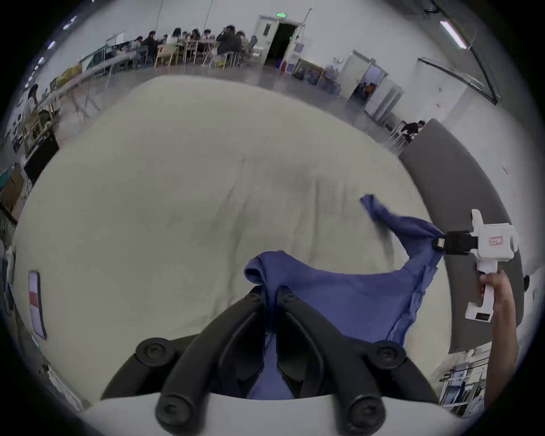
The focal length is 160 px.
Prompt: Which is nearest the camera out of pixel 193,328 and pixel 375,122?
Response: Pixel 193,328.

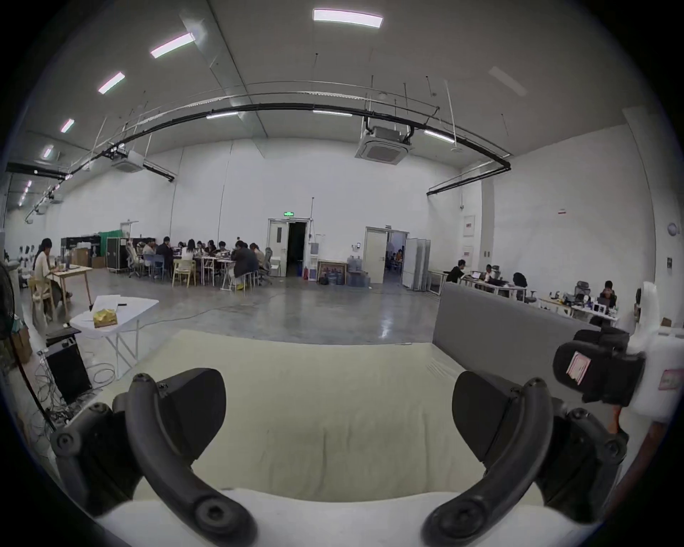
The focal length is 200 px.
Prompt: Which is nearest the camera out of pixel 215,292 and pixel 340,210?
Response: Pixel 215,292.

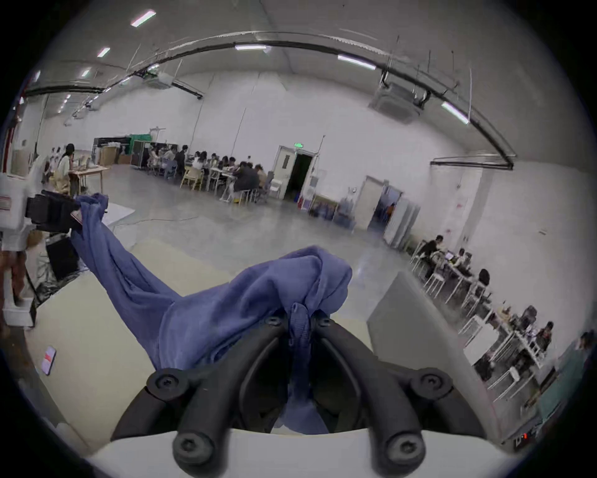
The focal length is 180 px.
Prompt: Which is nearest the camera out of pixel 355,112 and pixel 183,235?
Response: Pixel 183,235.

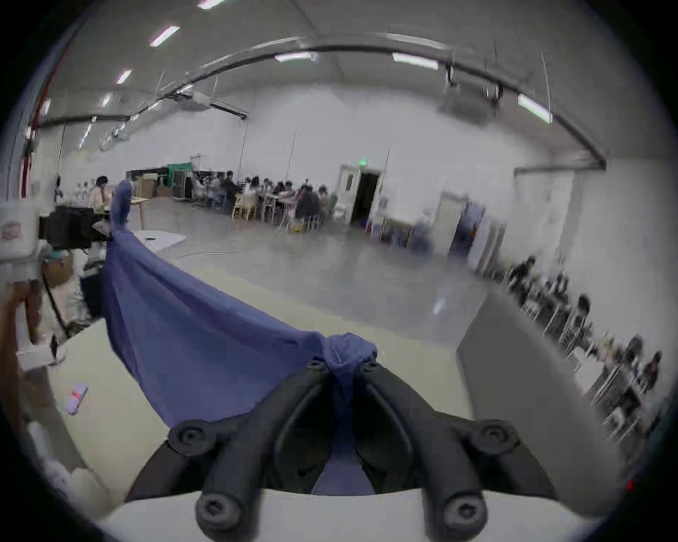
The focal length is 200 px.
Prompt: Which is nearest the camera out of pixel 249,101 and pixel 217,150?
Response: Pixel 249,101.

